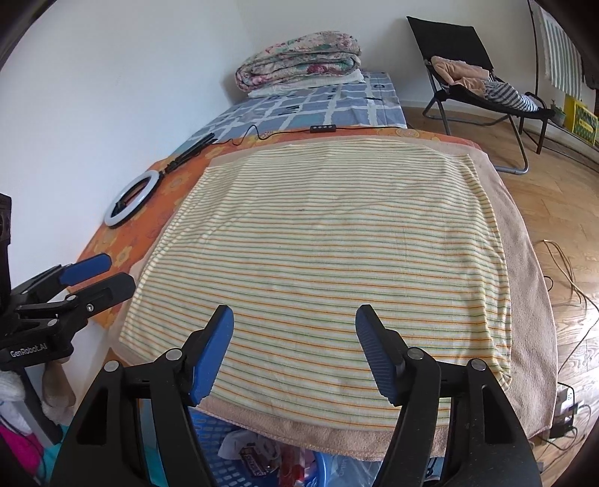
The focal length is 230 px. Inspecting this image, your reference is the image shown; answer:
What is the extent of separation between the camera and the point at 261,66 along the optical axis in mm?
996

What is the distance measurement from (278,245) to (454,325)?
23.8cm

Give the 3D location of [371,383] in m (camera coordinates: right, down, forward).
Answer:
(0.072, 0.125, 0.180)

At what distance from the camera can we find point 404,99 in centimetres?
132.4

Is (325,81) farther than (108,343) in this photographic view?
Yes

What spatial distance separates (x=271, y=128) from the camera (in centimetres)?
71.0

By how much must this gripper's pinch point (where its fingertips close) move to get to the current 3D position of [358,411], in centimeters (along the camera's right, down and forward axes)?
(5.7, 11.1, 3.6)

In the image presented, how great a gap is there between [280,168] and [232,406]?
0.40 metres

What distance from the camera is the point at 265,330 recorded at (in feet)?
0.78

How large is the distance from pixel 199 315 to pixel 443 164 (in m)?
0.46

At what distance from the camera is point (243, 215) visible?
0.36 meters

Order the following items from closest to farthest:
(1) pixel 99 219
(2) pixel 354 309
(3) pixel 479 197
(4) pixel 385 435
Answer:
(4) pixel 385 435
(2) pixel 354 309
(3) pixel 479 197
(1) pixel 99 219

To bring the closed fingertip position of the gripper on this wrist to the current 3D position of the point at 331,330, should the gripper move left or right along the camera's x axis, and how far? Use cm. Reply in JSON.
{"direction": "right", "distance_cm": 3.6}

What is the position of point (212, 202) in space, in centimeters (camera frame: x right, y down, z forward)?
(-15.9, -9.1, 42.0)

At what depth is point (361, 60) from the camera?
3.874 feet

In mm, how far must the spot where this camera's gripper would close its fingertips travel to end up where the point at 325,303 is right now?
118

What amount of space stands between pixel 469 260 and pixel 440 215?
0.08 m

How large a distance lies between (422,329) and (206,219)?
14.49 inches

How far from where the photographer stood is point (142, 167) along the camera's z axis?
2.538 ft

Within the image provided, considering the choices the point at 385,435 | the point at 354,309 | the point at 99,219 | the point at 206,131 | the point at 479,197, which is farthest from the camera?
the point at 206,131

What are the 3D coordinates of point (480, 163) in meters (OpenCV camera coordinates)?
(0.378, -0.175, 0.331)

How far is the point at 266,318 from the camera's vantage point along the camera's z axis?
247 mm

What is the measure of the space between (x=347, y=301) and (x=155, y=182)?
0.65 meters

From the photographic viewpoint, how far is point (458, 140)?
1.371 ft

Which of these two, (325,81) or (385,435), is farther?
(325,81)

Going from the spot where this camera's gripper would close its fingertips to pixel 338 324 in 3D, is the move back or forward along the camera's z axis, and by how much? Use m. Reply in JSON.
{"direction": "forward", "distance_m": 0.094}
